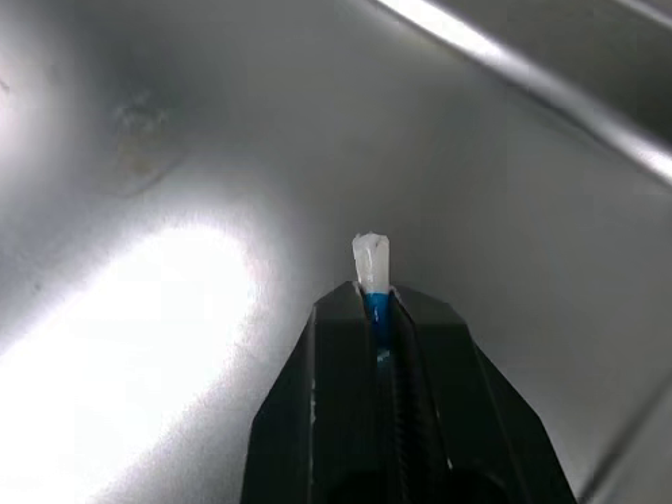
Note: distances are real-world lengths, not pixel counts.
the spot at pixel 6,99 distance from the spot at pixel 619,16: 161 millimeters.
Euclidean distance the spot at pixel 644,160 to the spot at pixel 66,264: 143 millimeters.
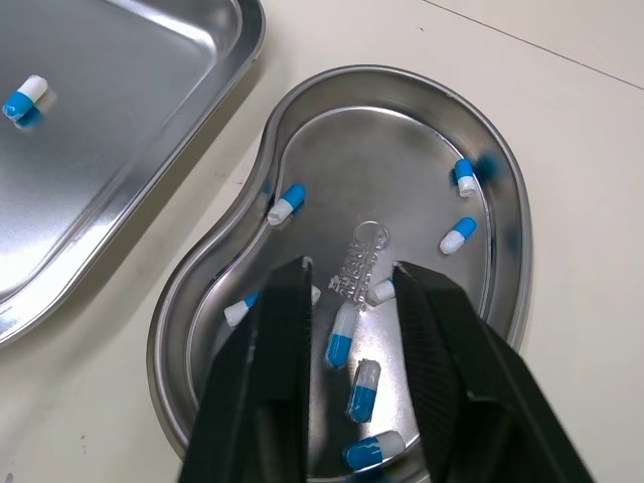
the spot at pixel 168,335 distance from the spot at pixel 50,246: 71 millimeters.
Euclidean distance the spot at pixel 46,154 to the spot at pixel 510,168: 204 millimeters.
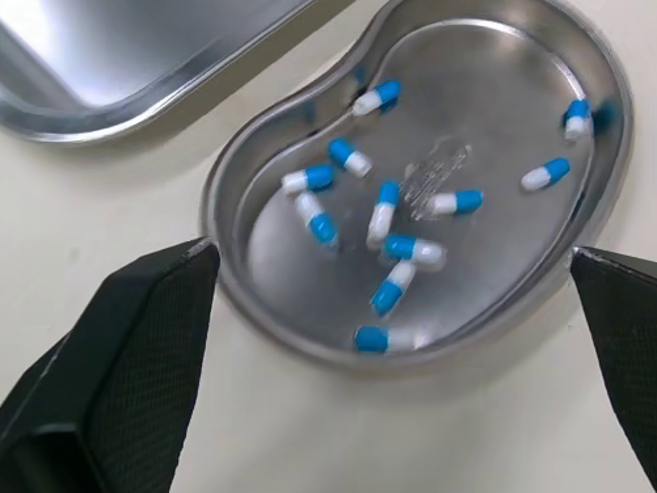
the spot at pixel 92,264 distance from the spot at pixel 289,146: 83 millimeters.
Euclidean distance the spot at pixel 160,412 to the spot at pixel 121,16: 214 millimeters.
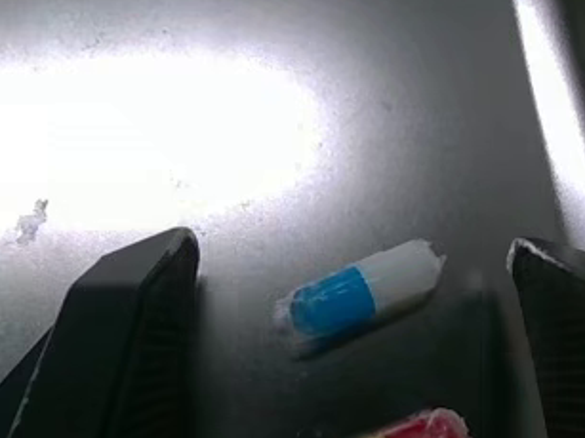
the spot at pixel 544,4 distance from the spot at pixel 566,166: 29 millimeters.
Euclidean distance the spot at pixel 134,19 to the spot at pixel 334,199: 44 millimeters.
